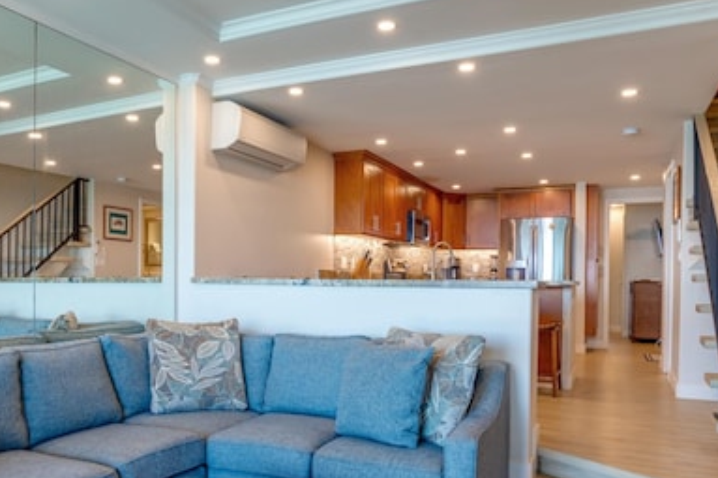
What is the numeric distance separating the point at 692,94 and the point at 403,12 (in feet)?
8.50

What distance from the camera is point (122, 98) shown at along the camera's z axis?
4.14 m

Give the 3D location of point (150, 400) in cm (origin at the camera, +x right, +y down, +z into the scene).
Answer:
(-118, 91, 330)

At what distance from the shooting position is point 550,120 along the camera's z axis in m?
5.48

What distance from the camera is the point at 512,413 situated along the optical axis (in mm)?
3358

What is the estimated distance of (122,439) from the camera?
2688mm

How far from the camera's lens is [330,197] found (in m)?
6.37

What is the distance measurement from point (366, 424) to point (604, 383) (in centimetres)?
393

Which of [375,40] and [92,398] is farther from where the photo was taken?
[375,40]

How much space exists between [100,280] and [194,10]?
1.85 meters

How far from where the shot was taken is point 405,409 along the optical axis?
2820 mm

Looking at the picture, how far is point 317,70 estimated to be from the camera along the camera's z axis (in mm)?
4157

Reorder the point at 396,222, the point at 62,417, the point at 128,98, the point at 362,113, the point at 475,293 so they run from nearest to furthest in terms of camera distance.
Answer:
1. the point at 62,417
2. the point at 475,293
3. the point at 128,98
4. the point at 362,113
5. the point at 396,222

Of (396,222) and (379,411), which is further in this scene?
(396,222)

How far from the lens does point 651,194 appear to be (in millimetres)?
9287

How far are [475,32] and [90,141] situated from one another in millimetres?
2550

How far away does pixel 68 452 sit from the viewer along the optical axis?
2.52m

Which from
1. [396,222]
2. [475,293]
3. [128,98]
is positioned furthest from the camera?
[396,222]

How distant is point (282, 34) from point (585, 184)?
628 centimetres

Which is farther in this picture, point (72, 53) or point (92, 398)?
point (72, 53)

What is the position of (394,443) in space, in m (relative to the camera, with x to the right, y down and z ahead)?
(0.16, 0.95, 2.80)

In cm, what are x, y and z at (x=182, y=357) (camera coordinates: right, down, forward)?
(-101, 68, 338)

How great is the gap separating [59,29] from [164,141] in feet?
3.62
